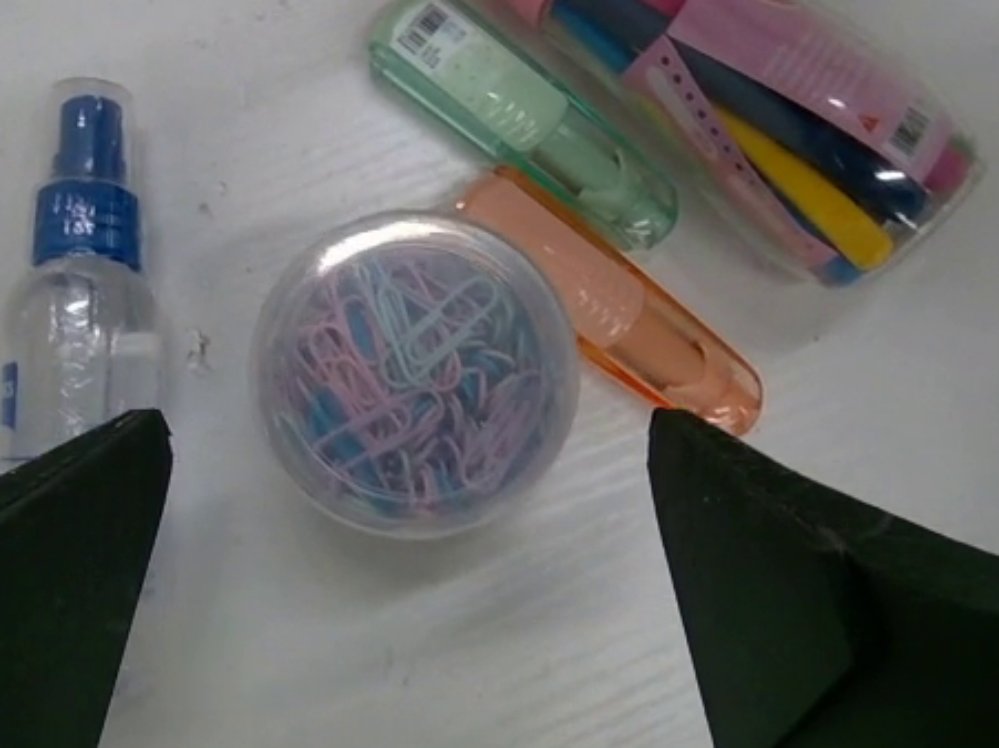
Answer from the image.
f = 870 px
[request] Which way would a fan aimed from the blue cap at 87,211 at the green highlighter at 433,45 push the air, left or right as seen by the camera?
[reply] Right
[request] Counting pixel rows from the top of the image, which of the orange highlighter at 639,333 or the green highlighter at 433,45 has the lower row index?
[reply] The green highlighter
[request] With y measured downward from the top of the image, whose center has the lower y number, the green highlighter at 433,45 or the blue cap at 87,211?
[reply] The green highlighter
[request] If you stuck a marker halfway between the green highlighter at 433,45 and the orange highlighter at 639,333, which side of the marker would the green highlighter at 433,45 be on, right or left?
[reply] Left
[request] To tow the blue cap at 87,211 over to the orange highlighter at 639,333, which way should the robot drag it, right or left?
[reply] Right
